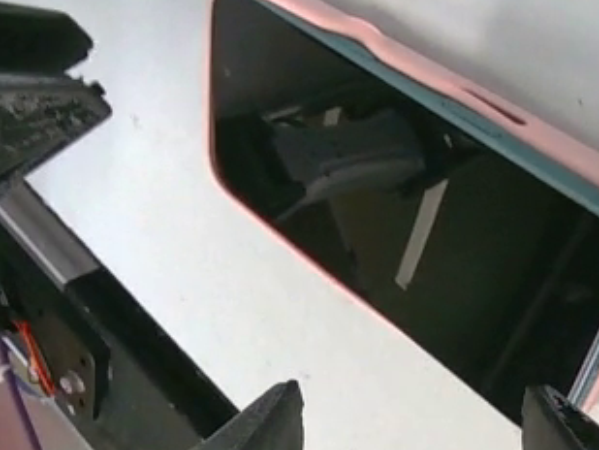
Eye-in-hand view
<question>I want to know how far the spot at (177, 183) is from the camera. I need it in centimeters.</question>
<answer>Approximately 31.0 centimeters.</answer>
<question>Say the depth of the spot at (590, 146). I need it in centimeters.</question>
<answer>Approximately 17.0 centimeters.</answer>
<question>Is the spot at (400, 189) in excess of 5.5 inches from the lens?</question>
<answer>Yes.</answer>
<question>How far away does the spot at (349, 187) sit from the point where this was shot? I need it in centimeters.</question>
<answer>Approximately 21.9 centimeters.</answer>
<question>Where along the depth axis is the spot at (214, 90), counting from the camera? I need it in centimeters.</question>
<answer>Approximately 25.2 centimeters.</answer>
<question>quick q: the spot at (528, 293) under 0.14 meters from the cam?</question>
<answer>No.</answer>
